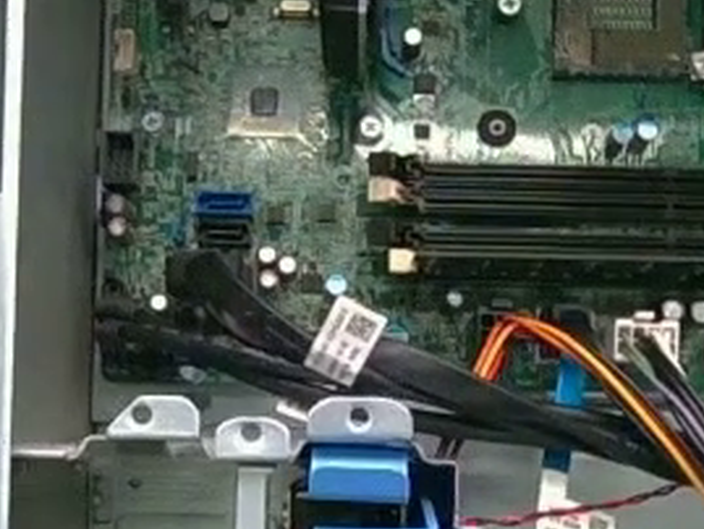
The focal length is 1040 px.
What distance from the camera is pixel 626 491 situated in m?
0.278

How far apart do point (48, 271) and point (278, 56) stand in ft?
0.372

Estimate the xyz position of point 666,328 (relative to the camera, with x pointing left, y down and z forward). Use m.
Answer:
(-0.089, 0.018, 0.295)

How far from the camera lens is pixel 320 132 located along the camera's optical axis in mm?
327

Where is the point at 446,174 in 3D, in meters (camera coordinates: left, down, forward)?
(-0.028, -0.026, 0.316)

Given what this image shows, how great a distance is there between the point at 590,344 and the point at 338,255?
3.29 inches

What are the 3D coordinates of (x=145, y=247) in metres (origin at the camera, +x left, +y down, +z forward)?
(0.063, -0.005, 0.319)

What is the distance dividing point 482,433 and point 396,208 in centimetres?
8.2

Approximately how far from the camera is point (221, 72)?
33.0 cm

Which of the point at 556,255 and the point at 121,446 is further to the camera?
the point at 556,255

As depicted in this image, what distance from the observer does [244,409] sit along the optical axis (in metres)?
0.318

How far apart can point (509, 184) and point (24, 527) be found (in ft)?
0.553

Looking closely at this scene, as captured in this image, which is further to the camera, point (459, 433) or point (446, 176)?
point (446, 176)

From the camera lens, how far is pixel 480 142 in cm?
32.8

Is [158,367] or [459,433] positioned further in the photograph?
[158,367]

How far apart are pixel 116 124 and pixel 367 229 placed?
8.4 cm

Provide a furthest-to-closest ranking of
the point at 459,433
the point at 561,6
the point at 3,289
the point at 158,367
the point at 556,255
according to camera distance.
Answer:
the point at 561,6
the point at 158,367
the point at 556,255
the point at 459,433
the point at 3,289

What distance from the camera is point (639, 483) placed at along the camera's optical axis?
0.914 ft

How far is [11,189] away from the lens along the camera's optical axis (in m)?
0.170

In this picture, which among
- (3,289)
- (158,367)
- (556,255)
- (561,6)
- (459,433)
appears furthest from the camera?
(561,6)

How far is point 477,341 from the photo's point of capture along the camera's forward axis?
1.019 ft

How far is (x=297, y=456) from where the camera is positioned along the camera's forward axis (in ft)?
0.579
